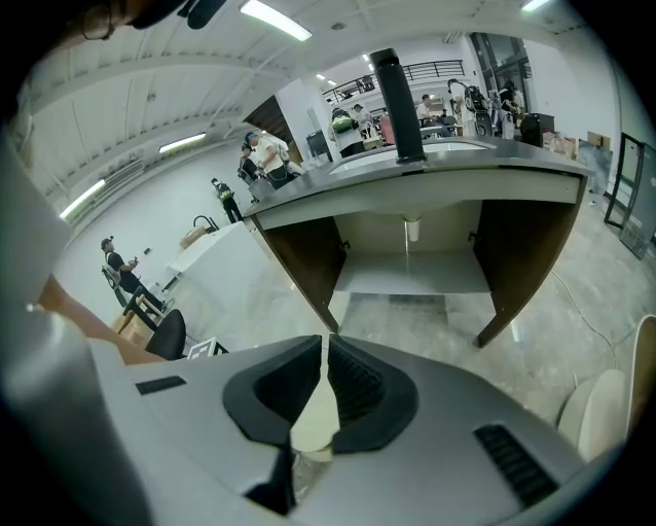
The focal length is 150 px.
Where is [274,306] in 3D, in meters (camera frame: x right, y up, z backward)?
(-0.448, -0.360, -1.231)

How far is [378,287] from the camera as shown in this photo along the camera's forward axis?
0.721 metres

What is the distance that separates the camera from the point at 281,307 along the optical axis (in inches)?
47.03

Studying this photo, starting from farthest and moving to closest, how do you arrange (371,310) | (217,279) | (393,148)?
(217,279) > (371,310) > (393,148)

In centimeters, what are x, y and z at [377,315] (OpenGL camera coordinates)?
(28.4, -30.0, -84.0)

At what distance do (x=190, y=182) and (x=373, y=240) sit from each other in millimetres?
5438

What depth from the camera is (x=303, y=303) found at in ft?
3.761

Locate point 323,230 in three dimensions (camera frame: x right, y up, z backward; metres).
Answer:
(-0.022, 0.158, -0.735)

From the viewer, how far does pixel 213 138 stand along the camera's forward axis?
328.3 cm

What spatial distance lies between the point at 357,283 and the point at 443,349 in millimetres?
533

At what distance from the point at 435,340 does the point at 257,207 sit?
90.1 cm

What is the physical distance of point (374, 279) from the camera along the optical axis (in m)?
0.764

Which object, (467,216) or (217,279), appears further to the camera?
(217,279)

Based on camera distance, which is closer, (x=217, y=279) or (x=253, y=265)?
(x=217, y=279)

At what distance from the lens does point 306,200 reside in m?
0.307

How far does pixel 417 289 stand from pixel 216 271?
159.5cm

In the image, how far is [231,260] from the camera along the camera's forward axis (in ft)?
4.645

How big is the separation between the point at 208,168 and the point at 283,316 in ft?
17.602

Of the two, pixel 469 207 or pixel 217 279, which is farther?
pixel 217 279

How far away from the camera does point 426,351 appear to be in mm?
600

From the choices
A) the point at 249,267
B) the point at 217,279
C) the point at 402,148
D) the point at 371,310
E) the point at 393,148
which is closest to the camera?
the point at 402,148

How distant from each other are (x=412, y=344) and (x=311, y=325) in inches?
24.10

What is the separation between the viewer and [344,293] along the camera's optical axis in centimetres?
104.4
